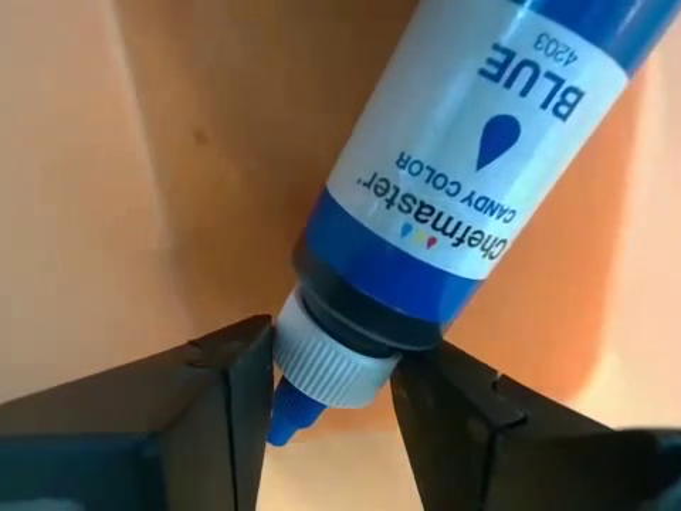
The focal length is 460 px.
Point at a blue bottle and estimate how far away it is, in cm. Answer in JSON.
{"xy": [508, 73], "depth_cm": 6.2}
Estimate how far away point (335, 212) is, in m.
0.079
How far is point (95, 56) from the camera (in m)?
0.095
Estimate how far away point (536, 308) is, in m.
0.118
